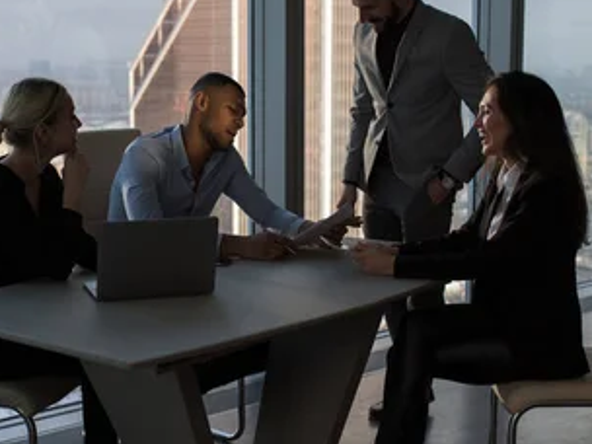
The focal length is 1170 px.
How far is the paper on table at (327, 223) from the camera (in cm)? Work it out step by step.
Edge pixels: (292, 244), (353, 211)
Real size: about 20.6 cm
Apparent size = sqrt((353 - 292)^2 + (244 - 211)^2) = 69 px
Distance = focal length * real size / apparent size = 1170 * 20.6 / 69 = 349.3 cm
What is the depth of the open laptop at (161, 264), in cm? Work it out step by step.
Edge pixels: (96, 262), (218, 255)
Real size: about 29.8 cm
Apparent size = sqrt((218 - 96)^2 + (262 - 255)^2) = 122 px
Distance = focal length * real size / apparent size = 1170 * 29.8 / 122 = 285.8 cm
